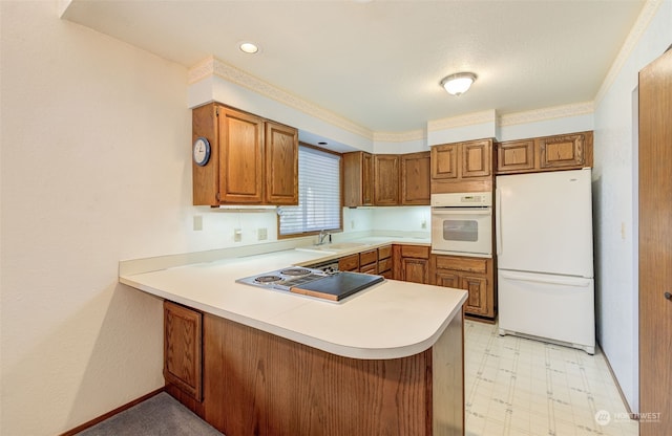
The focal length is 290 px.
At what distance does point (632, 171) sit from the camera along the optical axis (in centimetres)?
182

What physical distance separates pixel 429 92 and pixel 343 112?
941mm

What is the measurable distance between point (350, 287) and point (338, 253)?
52.2 inches

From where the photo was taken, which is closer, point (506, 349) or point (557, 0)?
point (557, 0)

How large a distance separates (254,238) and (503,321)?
263 cm

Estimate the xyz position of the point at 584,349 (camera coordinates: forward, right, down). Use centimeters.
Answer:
(264, 223, 119)

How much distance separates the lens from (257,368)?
4.67ft

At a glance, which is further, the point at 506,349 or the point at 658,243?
the point at 506,349

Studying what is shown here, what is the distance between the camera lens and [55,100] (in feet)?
5.30

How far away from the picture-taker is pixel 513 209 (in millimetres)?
2969

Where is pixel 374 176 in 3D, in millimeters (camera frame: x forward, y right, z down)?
(4051, 528, -572)

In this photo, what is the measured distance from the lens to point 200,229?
231cm

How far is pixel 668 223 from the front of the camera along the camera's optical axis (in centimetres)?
128

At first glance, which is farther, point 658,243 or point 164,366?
point 164,366

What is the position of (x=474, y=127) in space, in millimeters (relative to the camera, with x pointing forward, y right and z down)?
(3299, 1550, -1020)

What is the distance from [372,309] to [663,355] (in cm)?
133

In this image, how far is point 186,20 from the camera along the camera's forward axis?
1672 millimetres

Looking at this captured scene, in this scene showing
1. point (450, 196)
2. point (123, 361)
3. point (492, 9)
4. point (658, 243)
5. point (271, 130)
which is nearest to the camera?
point (658, 243)

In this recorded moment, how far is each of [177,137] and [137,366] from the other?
5.28 ft

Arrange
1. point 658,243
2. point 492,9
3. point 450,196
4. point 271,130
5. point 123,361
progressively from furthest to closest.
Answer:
point 450,196, point 271,130, point 123,361, point 492,9, point 658,243

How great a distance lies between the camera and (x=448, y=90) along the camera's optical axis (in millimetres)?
2432

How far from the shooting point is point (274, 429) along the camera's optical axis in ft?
4.55

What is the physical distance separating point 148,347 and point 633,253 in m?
3.20
